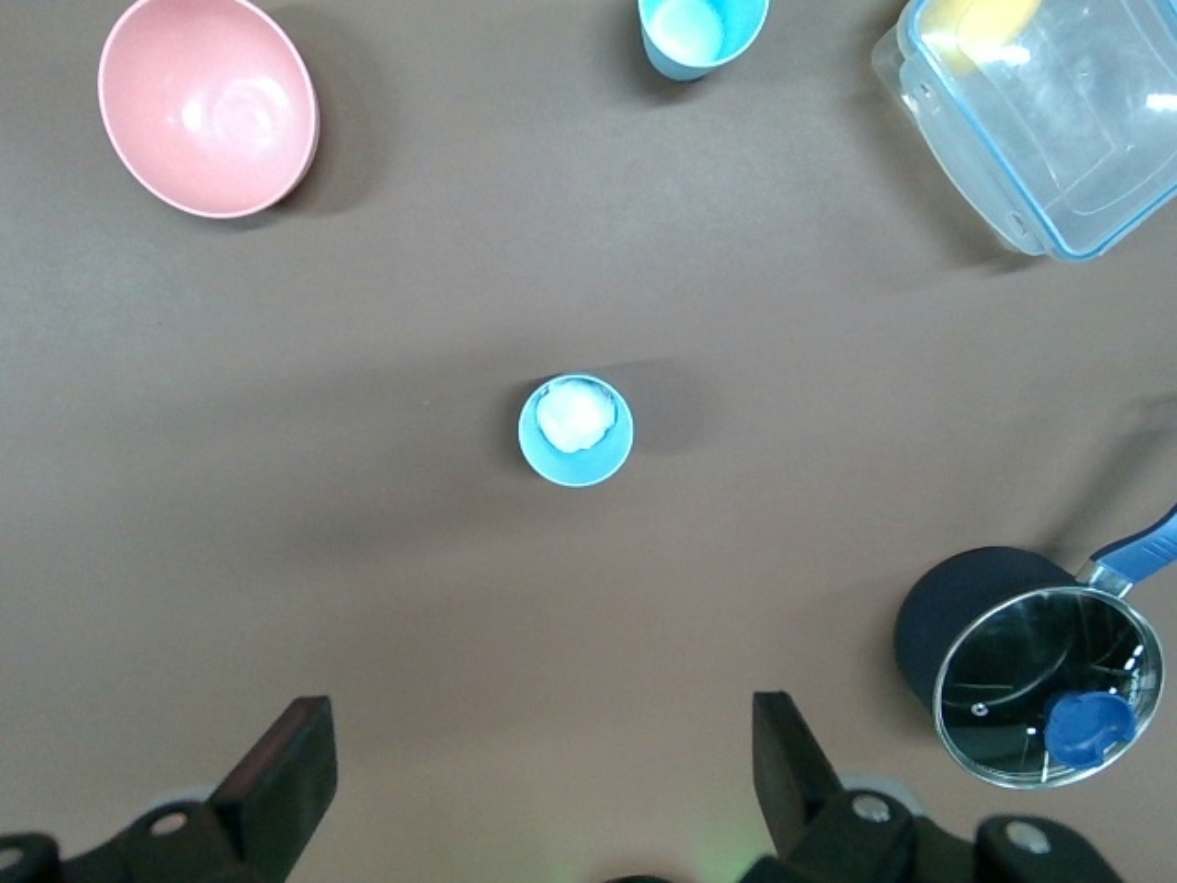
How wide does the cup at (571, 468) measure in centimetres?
around 8.6 centimetres
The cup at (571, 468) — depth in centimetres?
around 54.0 centimetres
